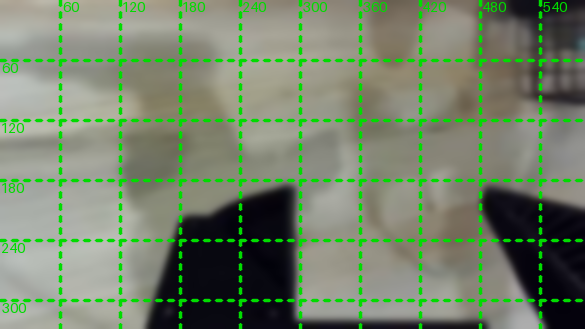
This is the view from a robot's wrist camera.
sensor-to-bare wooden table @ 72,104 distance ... 0.323 m.
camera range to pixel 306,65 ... 0.394 m.
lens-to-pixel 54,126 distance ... 0.319 m.
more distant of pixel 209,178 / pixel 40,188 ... Pixel 209,178.
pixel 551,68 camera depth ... 0.517 m.
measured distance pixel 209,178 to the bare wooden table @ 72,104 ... 0.121 m.
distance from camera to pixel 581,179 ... 0.552 m.
